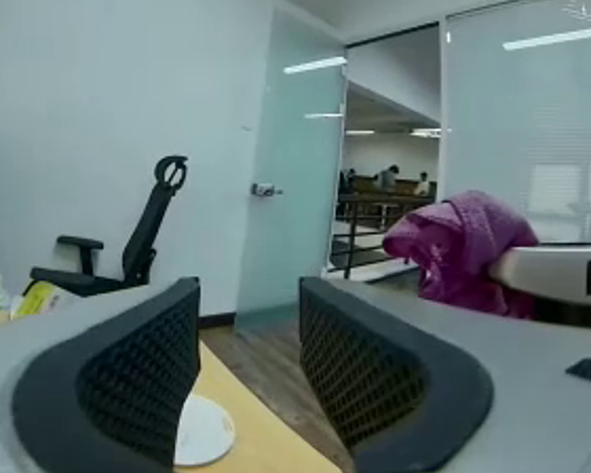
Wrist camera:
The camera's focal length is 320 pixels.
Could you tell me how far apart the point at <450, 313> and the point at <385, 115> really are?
About 3.98 m.

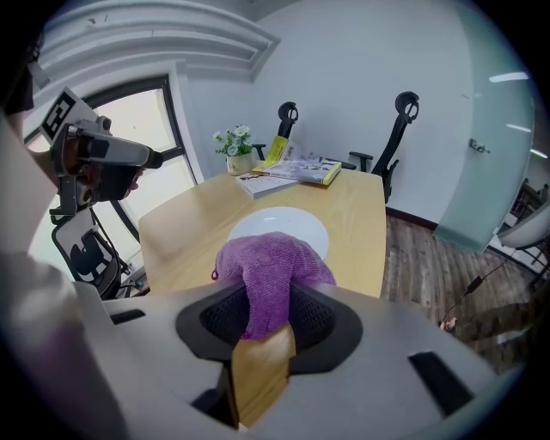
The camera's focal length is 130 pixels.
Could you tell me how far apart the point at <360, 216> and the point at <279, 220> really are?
About 0.16 m.

